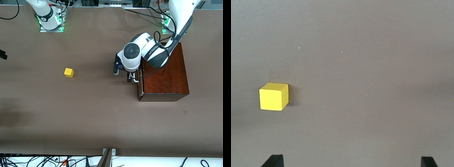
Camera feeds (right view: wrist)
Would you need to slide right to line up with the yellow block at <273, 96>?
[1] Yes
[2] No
[2]
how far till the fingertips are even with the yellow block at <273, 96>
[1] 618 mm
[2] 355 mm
[2]
